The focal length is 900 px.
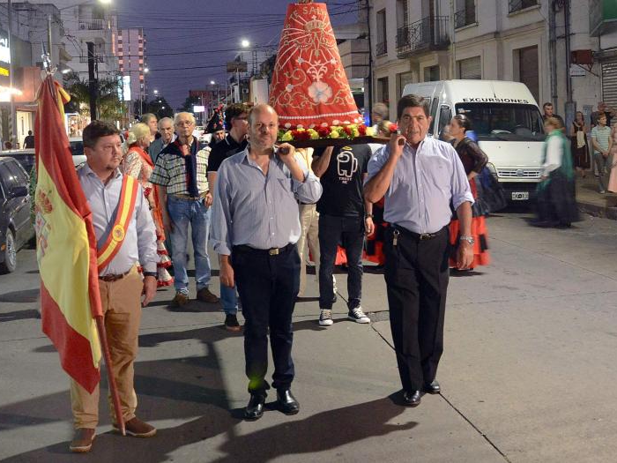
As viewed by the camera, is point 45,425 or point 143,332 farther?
point 143,332

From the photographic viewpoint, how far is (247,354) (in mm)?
5539

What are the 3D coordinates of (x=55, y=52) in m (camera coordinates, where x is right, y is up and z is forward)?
(-16.36, 11.56, 58.60)

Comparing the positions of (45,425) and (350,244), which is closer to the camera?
(45,425)

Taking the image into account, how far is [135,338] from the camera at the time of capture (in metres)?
5.23

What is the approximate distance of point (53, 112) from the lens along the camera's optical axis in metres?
4.86

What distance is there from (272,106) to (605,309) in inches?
159

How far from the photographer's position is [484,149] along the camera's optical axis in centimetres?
1680

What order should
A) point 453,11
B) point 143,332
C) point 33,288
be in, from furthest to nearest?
point 453,11 > point 33,288 > point 143,332

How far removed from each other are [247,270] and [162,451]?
3.79 ft

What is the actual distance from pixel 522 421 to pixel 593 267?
5748 mm

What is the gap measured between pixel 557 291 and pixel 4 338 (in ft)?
17.6

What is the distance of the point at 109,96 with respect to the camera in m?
70.4

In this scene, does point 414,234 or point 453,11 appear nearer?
point 414,234

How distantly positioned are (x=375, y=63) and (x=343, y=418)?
139ft

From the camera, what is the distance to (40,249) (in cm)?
495

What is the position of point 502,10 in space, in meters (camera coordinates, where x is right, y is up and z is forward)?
(6.64, 7.56, 30.39)

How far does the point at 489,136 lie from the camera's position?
17.6 m

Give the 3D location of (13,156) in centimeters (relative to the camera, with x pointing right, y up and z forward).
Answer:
(-527, 134, 1627)

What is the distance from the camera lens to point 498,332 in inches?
294

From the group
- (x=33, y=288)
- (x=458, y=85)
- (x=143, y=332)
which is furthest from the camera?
(x=458, y=85)

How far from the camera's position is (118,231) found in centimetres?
503

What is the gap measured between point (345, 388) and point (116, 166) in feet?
7.11
